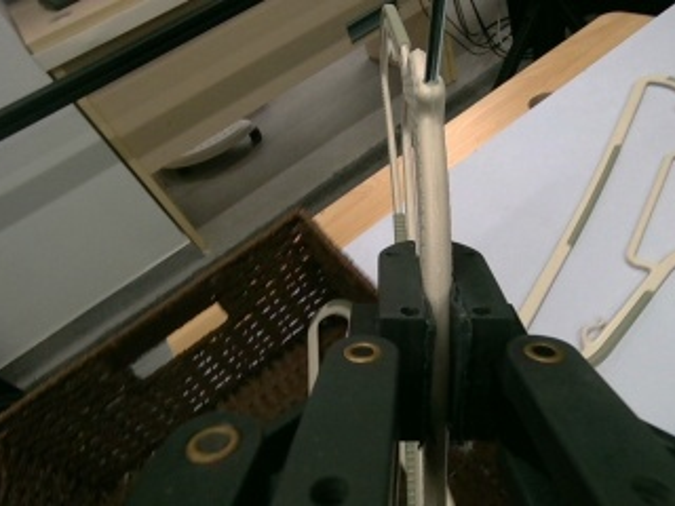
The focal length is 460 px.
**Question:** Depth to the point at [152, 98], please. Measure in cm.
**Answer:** ~131.6 cm

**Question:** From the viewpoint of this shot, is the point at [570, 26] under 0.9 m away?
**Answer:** no

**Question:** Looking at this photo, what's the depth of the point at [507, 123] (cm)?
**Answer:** ~57.1 cm

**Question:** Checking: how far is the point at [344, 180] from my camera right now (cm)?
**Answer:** ~160.5 cm

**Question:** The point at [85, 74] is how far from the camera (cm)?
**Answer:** ~90.8 cm

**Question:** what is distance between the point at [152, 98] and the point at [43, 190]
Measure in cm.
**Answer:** ~37.2 cm

